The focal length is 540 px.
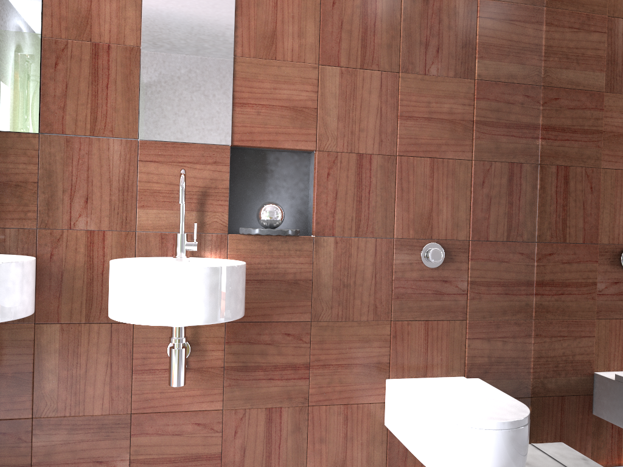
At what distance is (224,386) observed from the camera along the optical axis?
1.95 m

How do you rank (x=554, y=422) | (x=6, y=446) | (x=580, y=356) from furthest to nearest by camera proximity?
(x=554, y=422) → (x=580, y=356) → (x=6, y=446)

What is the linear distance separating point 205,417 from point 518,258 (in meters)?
1.36

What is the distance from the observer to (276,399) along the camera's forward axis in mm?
1988

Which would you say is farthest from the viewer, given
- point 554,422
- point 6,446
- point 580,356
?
point 554,422

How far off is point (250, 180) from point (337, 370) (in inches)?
31.3

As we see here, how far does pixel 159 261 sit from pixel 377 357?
89 centimetres

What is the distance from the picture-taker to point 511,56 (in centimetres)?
215

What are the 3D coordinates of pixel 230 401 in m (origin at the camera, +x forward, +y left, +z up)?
(1.95, 0.29, -0.61)

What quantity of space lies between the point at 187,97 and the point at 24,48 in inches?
21.2

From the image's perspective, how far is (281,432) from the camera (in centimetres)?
199

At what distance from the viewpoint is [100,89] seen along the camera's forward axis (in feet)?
6.01

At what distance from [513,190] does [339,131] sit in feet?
2.46

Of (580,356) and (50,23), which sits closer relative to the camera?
(50,23)

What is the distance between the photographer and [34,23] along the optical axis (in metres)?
1.78

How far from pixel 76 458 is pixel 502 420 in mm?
1406

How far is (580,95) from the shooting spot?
77.7 inches

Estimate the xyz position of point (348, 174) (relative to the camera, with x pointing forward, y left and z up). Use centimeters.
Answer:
(203, -14, 22)

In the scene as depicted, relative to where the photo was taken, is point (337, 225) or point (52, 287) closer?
point (52, 287)

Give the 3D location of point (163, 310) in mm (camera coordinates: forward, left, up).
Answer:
(1495, 409, -213)

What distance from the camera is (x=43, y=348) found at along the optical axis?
181 cm

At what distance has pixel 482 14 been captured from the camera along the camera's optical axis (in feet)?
6.97

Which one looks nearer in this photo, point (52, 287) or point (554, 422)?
point (52, 287)
